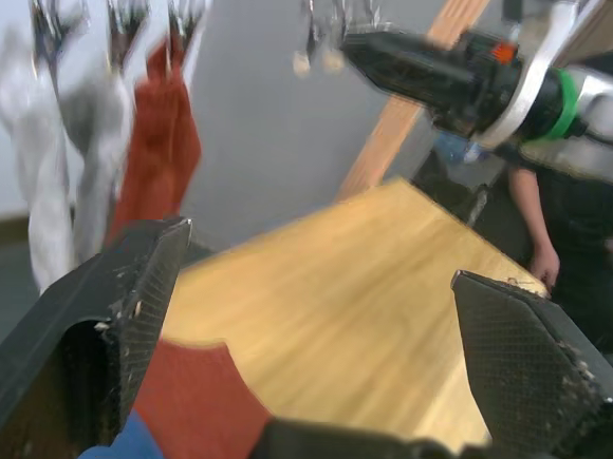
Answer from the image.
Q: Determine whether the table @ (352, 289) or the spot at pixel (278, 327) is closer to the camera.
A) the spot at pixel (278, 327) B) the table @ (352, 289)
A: A) the spot at pixel (278, 327)
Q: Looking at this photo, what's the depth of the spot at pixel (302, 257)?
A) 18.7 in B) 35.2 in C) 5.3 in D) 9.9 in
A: A) 18.7 in
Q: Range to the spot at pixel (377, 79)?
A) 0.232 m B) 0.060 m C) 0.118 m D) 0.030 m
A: A) 0.232 m
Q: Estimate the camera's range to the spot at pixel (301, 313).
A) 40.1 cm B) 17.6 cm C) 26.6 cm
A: A) 40.1 cm
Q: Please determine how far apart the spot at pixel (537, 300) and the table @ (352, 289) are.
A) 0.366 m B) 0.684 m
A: A) 0.366 m
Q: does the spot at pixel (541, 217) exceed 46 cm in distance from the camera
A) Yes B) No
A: A) Yes
